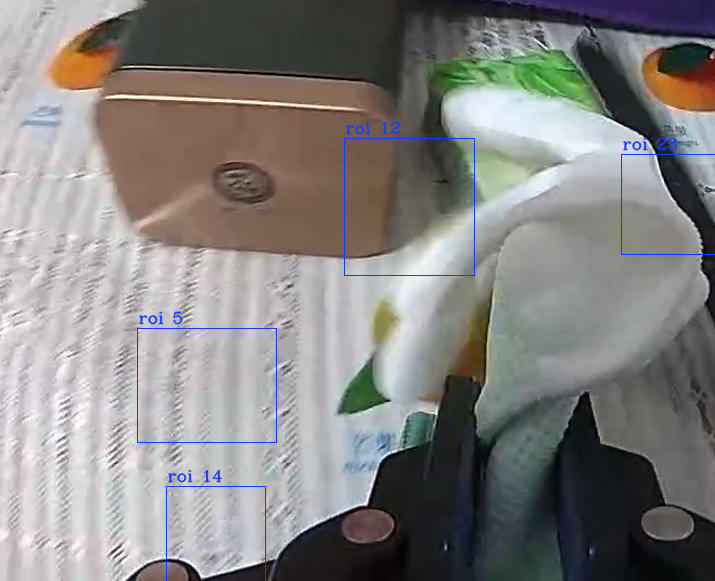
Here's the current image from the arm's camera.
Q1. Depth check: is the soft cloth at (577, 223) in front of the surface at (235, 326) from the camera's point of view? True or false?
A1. true

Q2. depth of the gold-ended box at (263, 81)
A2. about 0.153 m

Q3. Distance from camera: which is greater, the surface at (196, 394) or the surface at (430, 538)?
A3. the surface at (196, 394)

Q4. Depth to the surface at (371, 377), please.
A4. about 0.183 m

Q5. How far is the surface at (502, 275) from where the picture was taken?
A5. about 0.112 m

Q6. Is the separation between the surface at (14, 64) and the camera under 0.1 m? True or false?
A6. false

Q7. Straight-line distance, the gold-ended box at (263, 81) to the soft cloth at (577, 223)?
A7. about 0.084 m

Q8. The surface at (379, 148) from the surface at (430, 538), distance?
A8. about 0.105 m

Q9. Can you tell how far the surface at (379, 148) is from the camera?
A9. about 0.161 m

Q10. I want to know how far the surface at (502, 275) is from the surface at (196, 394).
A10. about 0.102 m

